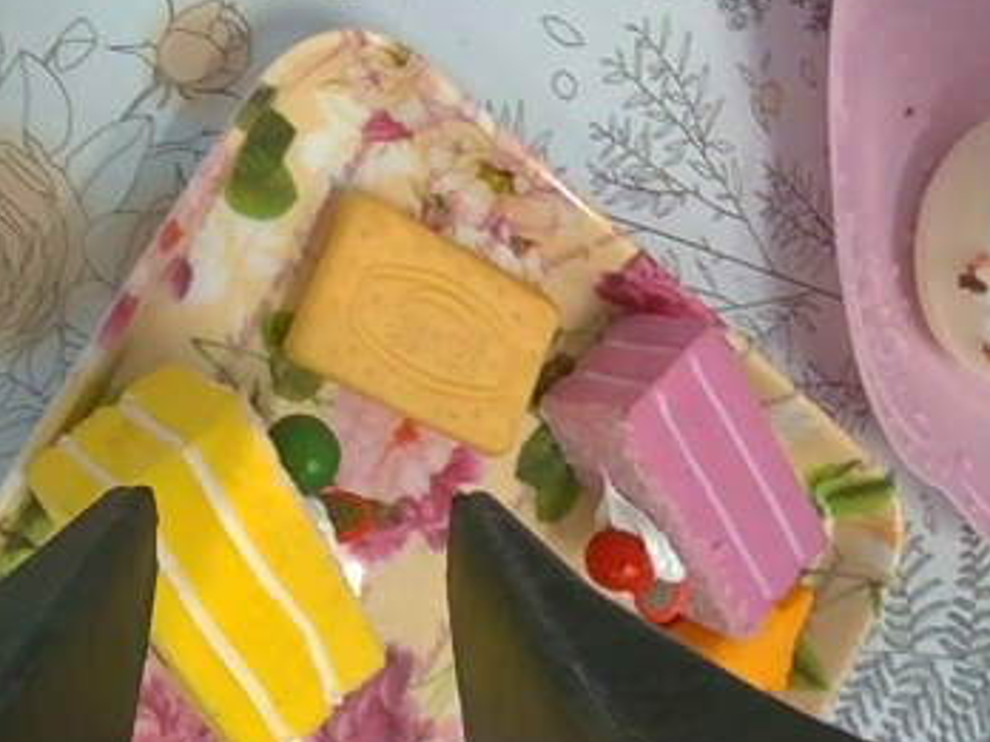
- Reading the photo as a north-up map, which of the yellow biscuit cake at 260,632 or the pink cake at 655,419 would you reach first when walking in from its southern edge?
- The yellow biscuit cake
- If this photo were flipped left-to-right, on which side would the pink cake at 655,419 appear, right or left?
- Left
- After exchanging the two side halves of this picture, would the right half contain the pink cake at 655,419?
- No
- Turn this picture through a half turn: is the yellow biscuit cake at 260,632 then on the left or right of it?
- Right
